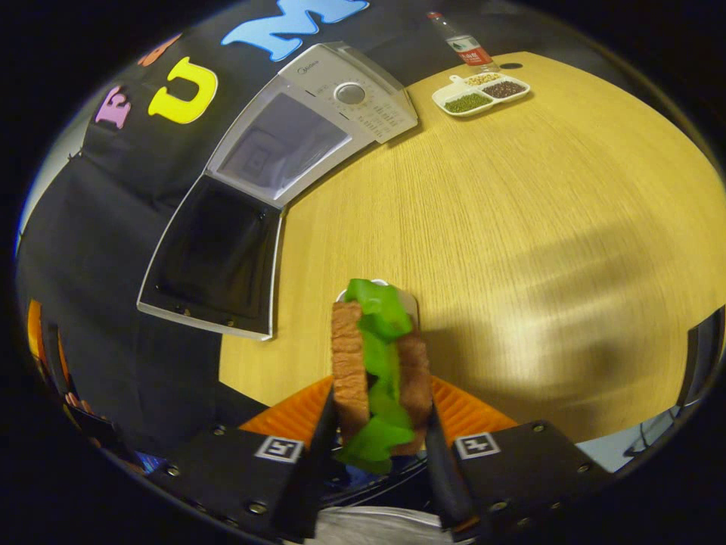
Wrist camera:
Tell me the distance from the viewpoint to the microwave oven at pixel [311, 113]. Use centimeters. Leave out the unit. 31.9
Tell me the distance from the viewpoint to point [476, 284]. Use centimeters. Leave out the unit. 19.2
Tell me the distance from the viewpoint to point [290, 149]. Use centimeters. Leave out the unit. 40.0
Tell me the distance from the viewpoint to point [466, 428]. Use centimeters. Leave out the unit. 7.3
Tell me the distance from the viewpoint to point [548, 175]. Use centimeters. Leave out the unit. 16.5
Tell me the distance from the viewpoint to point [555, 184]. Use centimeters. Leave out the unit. 15.9
